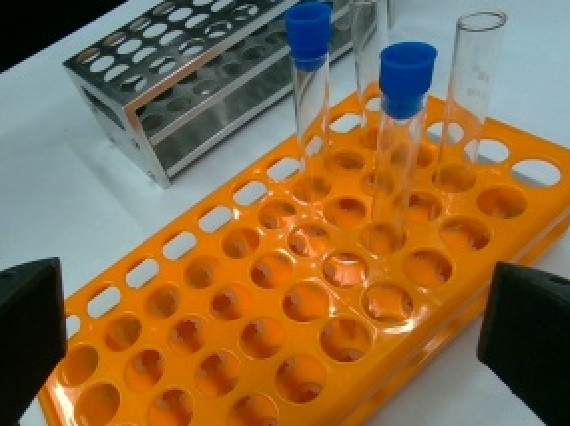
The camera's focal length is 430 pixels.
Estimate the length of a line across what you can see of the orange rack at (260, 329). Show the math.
Real span ≈ 12.7 cm
Opposite edges: (229, 182), (388, 399)
Span in the image = √((388 − 229)² + (399 − 182)²) = 269 px
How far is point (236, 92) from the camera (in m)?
0.319
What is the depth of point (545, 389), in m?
0.076
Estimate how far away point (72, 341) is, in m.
0.193
